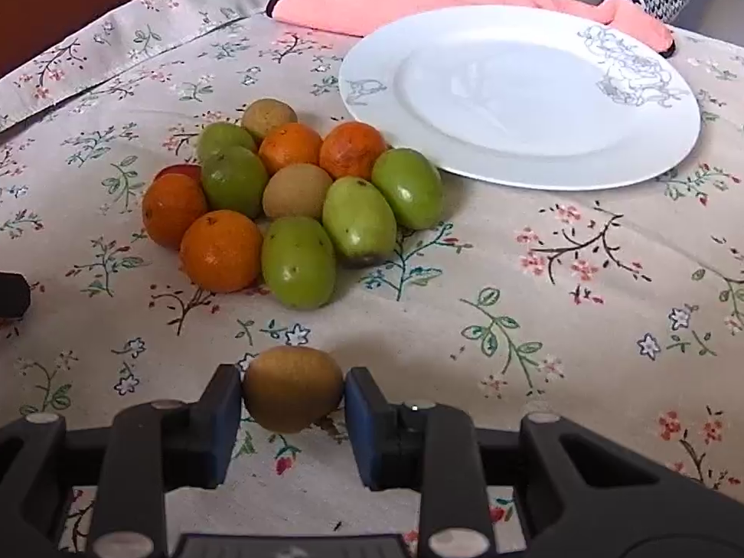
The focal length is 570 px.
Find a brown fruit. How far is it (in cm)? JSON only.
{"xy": [292, 388], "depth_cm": 13.6}
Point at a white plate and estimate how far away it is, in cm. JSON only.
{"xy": [642, 158], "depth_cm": 22.5}
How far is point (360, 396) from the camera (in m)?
0.114
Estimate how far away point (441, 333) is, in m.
0.193
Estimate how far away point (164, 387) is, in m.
0.198
